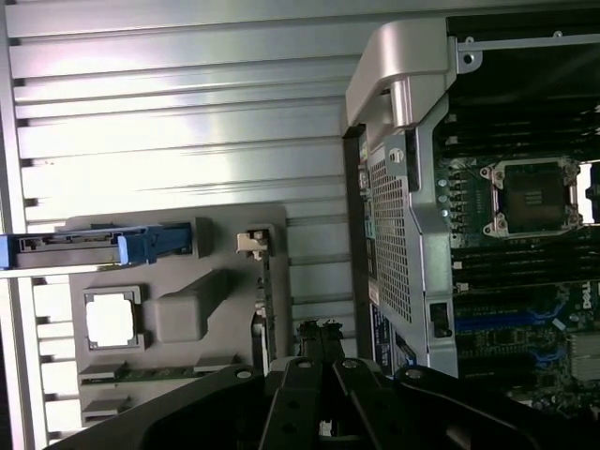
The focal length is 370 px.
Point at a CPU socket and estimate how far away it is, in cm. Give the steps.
Location: (534, 191)
Edge pixels: (491, 200), (575, 195)
Size in pixels = √((575 − 491)² + (200 − 195)²) = 84 px
True size ≈ 8.1 cm
Depth = focal length × true size / size in pixels = 370 × 8.1 / 84 = 35.7 cm
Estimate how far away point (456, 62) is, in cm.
20.5
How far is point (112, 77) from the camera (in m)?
0.37
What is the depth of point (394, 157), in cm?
21.9
